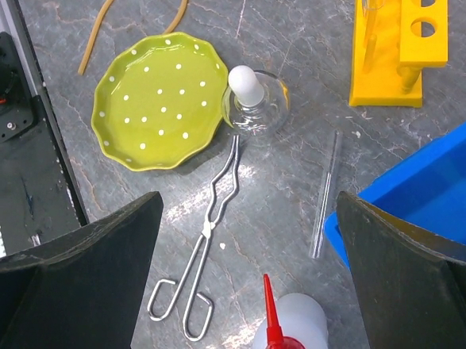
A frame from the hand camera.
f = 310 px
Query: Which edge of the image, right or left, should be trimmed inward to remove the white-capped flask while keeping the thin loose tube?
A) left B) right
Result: A
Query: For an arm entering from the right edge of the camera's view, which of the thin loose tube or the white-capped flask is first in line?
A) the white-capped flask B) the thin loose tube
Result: B
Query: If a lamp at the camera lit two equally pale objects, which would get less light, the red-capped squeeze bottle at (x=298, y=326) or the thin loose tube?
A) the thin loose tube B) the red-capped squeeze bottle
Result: A
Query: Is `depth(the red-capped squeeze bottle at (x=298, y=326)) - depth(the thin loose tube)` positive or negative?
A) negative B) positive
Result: A
